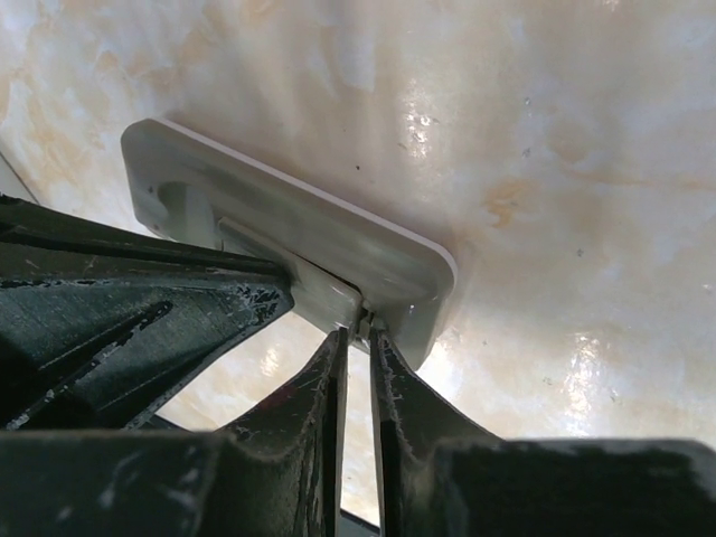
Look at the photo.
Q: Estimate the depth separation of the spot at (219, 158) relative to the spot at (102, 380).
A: Just about 1.1 inches.
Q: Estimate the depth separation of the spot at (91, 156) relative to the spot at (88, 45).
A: Just about 1.6 inches.
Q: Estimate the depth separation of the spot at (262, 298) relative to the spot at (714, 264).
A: Just about 1.5 inches.
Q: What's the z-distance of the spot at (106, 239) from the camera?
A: That's 5.2 inches.
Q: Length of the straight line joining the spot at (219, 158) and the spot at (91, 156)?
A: Around 4.1 inches, point to point.
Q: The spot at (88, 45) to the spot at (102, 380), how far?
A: Around 5.2 inches, point to point.
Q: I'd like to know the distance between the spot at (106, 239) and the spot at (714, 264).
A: Close to 6.0 inches.
